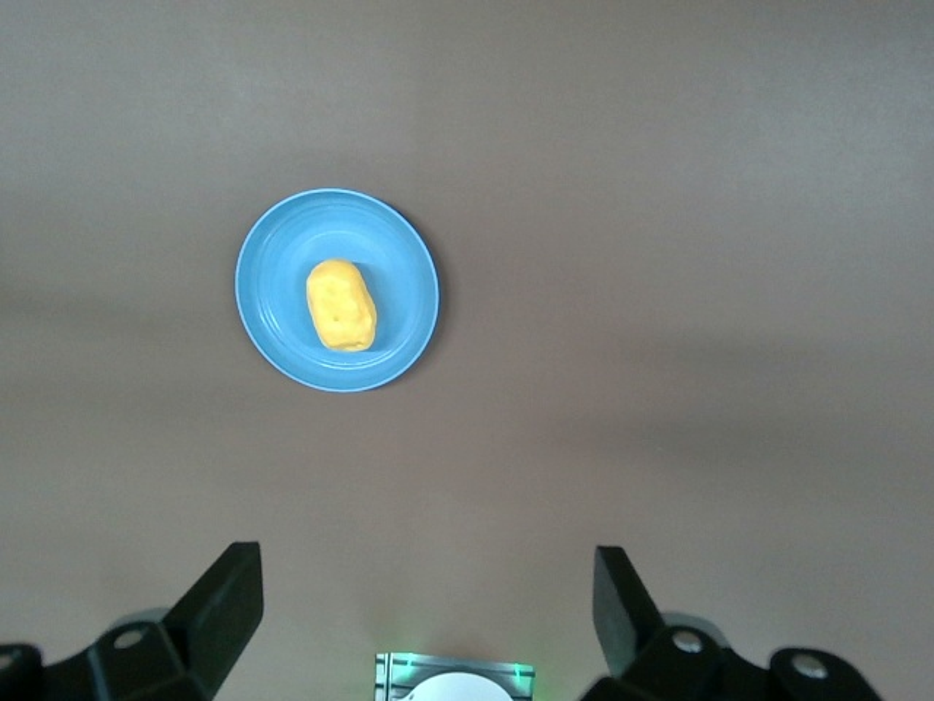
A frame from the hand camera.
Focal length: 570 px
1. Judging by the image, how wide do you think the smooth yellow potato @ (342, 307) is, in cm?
The span of the smooth yellow potato @ (342, 307) from edge to edge is 5.8 centimetres.
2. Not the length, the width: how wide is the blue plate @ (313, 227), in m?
The physical width of the blue plate @ (313, 227) comes out to 0.199 metres.
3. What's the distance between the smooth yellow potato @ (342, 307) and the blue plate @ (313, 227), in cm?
In the real scene, the smooth yellow potato @ (342, 307) and the blue plate @ (313, 227) are separated by 9.0 centimetres, point to point.
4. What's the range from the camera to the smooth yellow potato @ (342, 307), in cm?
The range from the camera to the smooth yellow potato @ (342, 307) is 52.2 centimetres.
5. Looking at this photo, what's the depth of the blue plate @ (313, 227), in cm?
From the lens, the blue plate @ (313, 227) is about 54.6 centimetres away.
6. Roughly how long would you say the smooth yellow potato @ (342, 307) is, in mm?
The span of the smooth yellow potato @ (342, 307) along its longest direction is 88 millimetres.
